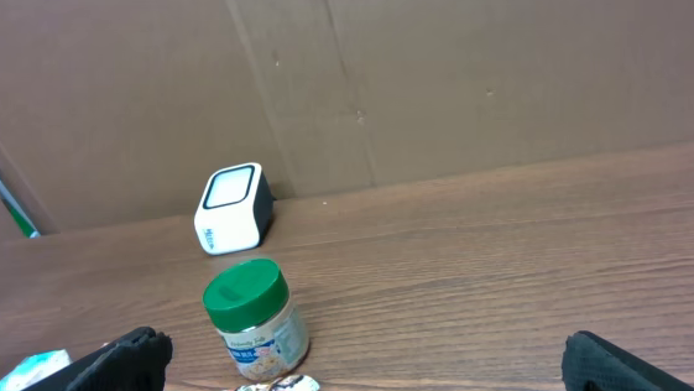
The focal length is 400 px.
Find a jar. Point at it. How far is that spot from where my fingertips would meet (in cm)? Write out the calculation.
Where the fingertips would meet: at (372, 349), depth ~ 9.5 cm
Jar: at (249, 303), depth ~ 30.5 cm
Ahead = object depth - fingertip depth = 30.5 - 9.5 = 21.0 cm
Right of the fingertips ~ -9.5 cm
Down from the fingertips ~ 4.2 cm
Straight-line distance = sqrt(ahead**2 + right**2 + down**2) = sqrt(21.0**2 + (-9.5)**2 + 4.2**2) = 23.4 cm
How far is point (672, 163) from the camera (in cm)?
49.0
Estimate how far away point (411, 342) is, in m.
0.34
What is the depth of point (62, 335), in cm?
48.4
